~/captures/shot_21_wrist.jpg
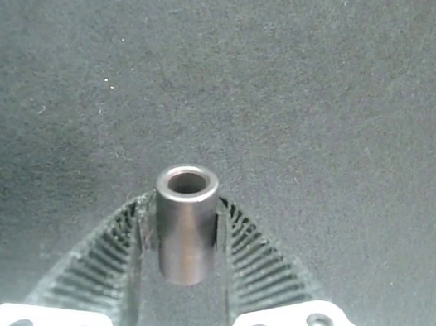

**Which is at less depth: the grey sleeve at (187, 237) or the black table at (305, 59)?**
the grey sleeve

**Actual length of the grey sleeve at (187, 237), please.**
~4.0 cm

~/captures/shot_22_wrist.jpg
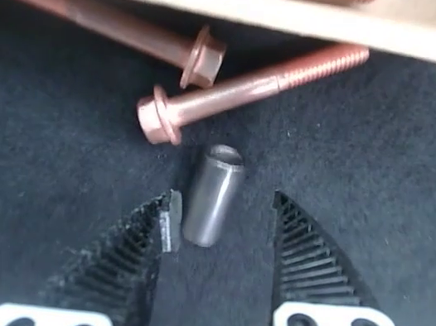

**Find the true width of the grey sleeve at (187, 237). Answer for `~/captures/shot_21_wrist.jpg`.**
~1.9 cm

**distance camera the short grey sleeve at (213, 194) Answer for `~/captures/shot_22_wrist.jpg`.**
~14.4 cm

